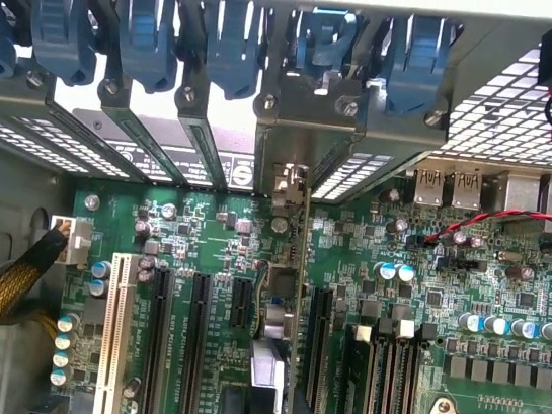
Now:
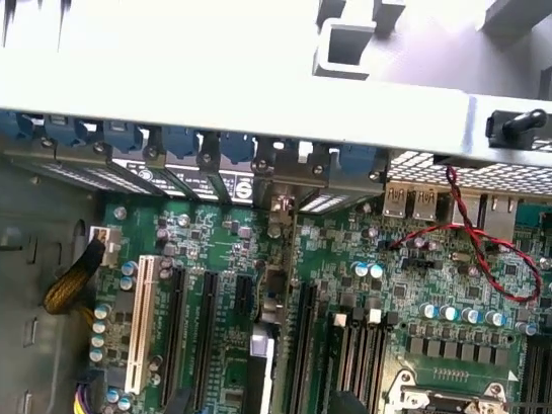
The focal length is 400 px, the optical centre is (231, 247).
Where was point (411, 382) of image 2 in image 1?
[451, 412]
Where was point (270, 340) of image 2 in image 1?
[279, 363]
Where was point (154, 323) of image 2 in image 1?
[131, 337]
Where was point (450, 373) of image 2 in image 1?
[499, 401]
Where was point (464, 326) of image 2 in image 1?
[515, 342]
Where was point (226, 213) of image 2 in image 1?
[221, 202]
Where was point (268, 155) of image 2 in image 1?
[278, 91]
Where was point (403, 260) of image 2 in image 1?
[438, 260]
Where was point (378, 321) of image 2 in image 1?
[411, 335]
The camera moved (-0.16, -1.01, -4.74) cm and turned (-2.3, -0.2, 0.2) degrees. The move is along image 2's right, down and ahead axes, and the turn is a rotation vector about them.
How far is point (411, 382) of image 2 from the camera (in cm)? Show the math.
Same point in image 1: (451, 412)
Lens distortion: small
With the camera's turn undone = (451, 412) rotated by (2.3, 0.2, -0.2) degrees = (450, 393)
Shift in x = 450 - 411 = 39 px
Pixels from centre = 450 - 231 = 219 px
Depth = (focal length · move right - pixels from centre · move ahead) / shift = (400 · (-0.16) - 219 · (-4.74)) / 39 = (-64 - (-1038.06)) / 39 = 974.06 / 39 = 25.0 cm
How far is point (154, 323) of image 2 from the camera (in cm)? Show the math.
Same point in image 1: (131, 337)
Lens distortion: small
With the camera's turn undone = (131, 337) rotated by (2.3, 0.2, -0.2) degrees = (134, 321)
Shift in x = 134 - 154 = -20 px
Pixels from centre = 134 - 231 = -97 px
Depth = (focal length · move right - pixels from centre · move ahead) / shift = (400 · (-0.16) - (-97) · (-4.74)) / (-20) = (-64 - 459.78) / (-20) = -523.78 / (-20) = 26.2 cm
